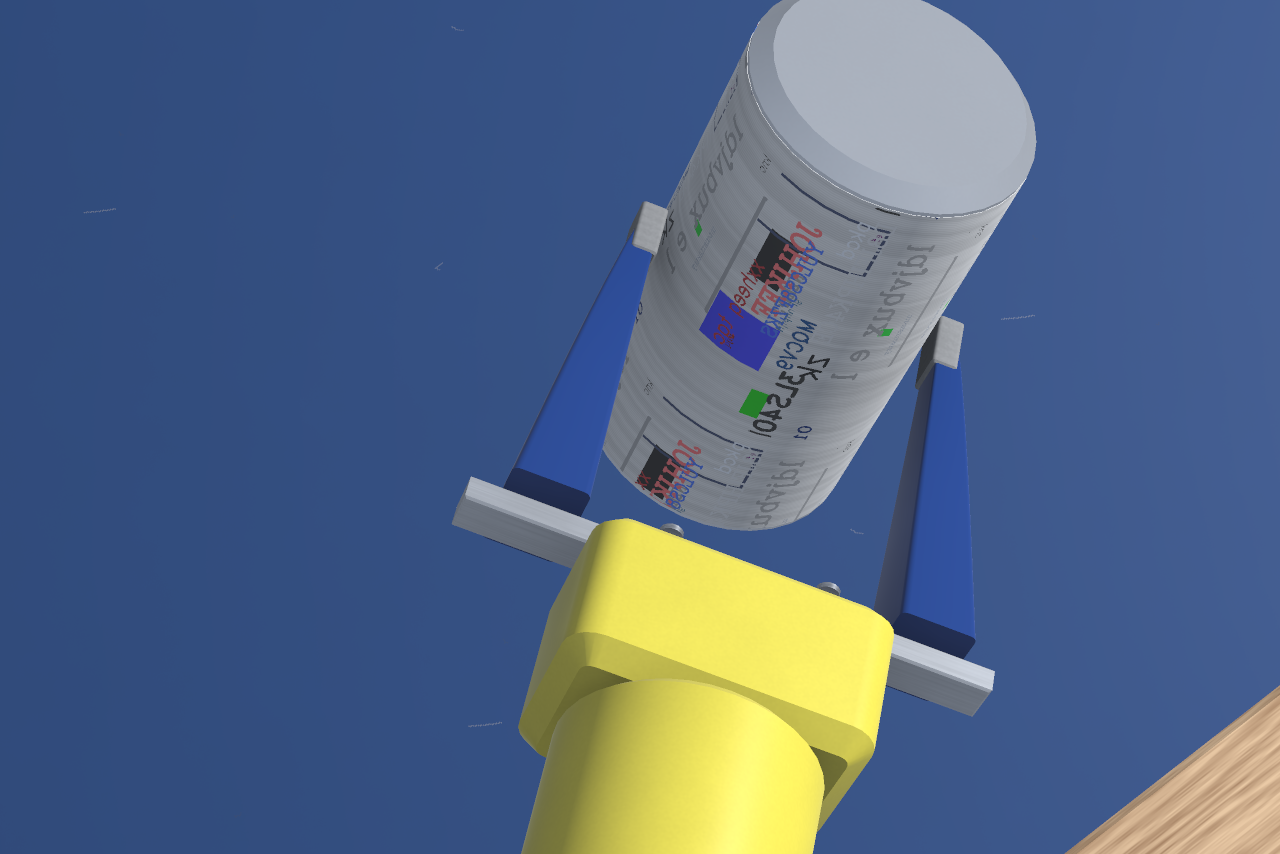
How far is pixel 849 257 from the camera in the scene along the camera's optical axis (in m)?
0.632

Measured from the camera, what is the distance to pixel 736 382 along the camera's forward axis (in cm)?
66.7

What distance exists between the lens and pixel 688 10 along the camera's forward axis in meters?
1.626

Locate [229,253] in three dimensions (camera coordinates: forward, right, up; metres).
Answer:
(1.615, -0.221, 0.093)

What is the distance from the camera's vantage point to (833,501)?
1566mm

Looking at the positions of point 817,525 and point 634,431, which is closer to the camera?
point 634,431

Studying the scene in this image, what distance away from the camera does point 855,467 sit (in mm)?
1569

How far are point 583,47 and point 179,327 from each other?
0.265 m

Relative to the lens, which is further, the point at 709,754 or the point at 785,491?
the point at 785,491

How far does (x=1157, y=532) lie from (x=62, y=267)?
1.965ft

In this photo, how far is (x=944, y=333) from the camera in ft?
2.222

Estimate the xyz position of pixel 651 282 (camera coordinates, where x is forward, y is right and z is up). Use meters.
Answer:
(0.678, 0.003, 0.033)

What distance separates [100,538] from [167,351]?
10.6 cm

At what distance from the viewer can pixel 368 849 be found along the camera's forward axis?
5.069 feet

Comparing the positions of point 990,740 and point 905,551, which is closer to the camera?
point 905,551

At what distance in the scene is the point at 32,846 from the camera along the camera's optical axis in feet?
5.106

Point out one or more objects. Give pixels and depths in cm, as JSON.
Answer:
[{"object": "can", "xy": [812, 253], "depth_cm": 63.4}]

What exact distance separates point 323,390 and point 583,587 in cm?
102.5
